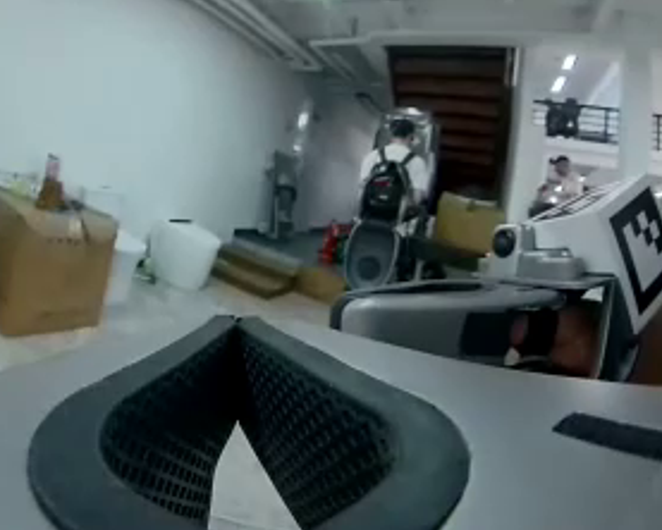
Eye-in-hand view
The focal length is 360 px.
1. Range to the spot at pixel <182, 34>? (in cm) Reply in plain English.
About 246cm.
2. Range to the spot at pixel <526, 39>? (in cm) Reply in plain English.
About 268cm.
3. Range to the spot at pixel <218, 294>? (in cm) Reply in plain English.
About 302cm.
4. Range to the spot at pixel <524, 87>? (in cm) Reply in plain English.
About 297cm.
